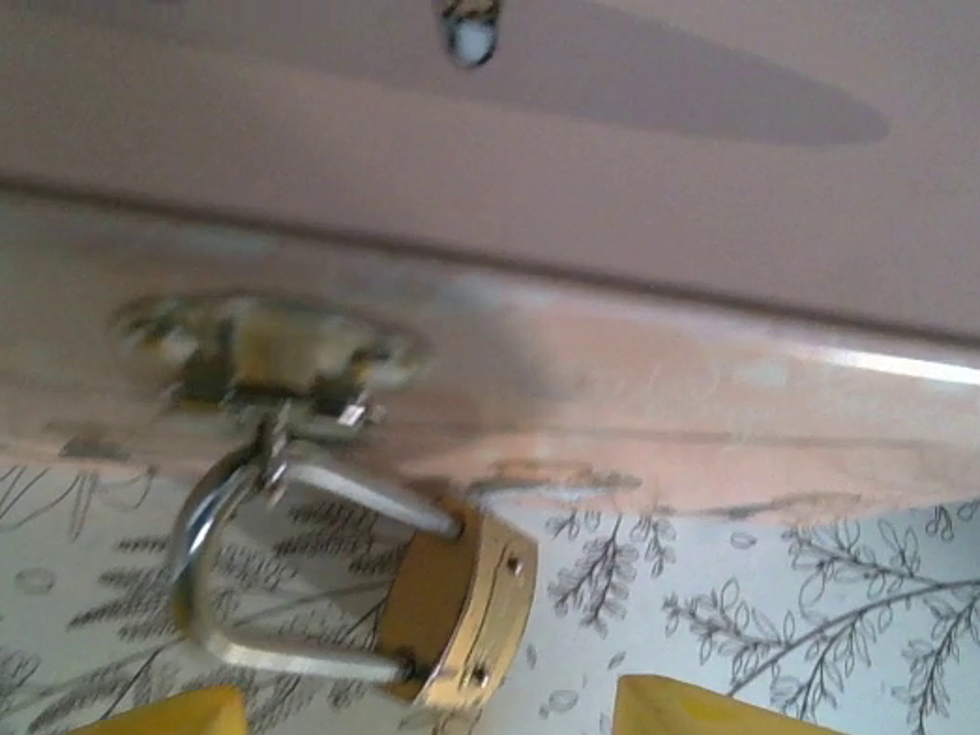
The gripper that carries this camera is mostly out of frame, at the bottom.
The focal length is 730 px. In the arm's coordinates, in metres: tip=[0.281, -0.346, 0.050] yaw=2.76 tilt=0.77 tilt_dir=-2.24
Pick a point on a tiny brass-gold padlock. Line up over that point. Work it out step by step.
Tiny brass-gold padlock: at (465, 604)
Going straight down, the gripper lands at: (405, 711)
Gap right in the image ≈ 0.007 m
Gap up in the image ≈ 0.016 m
Image right, in the arm's axes = (cos(yaw), sin(yaw)) = (cos(2.76), sin(2.76)) = (-0.928, 0.372)
Image up, in the arm's axes = (-sin(yaw), cos(yaw)) = (-0.372, -0.928)
Move = gap right × image right + gap up × image up = 0.007 × (-0.928, 0.372) + 0.016 × (-0.372, -0.928) = (-0.012, -0.012) m
New position = tip + move = (0.281, -0.346) + (-0.012, -0.012) = (0.269, -0.358) m
Distance to move = √((-0.012)² + (-0.012)²) = 0.017 m
Lined up already (within 0.02 m)? 0.017 < 0.02, so yes
